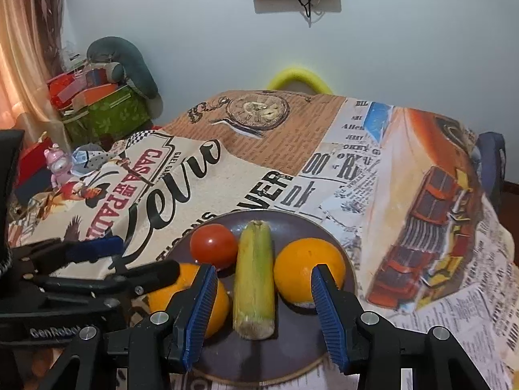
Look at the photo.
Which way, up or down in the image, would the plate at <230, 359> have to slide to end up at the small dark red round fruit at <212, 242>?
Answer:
up
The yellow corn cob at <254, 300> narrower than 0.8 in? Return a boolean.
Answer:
false
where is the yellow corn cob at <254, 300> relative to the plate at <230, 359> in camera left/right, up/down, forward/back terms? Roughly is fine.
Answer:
right: 1 in, then up: 2 in, then forward: 0 in
